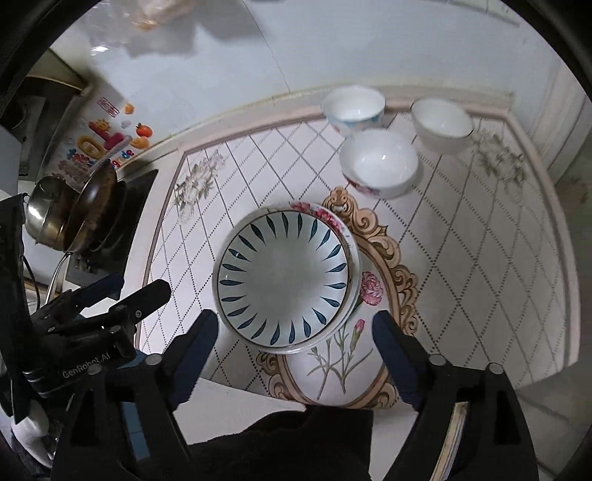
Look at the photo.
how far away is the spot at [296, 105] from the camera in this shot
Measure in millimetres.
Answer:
442 millimetres.
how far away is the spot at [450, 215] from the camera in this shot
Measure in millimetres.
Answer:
278 millimetres.
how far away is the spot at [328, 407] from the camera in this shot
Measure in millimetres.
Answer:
250 millimetres.
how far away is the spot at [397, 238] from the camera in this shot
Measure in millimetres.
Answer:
296 millimetres.
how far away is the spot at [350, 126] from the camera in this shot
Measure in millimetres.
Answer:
326 millimetres.
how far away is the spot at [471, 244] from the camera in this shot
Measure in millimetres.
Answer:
254 millimetres.
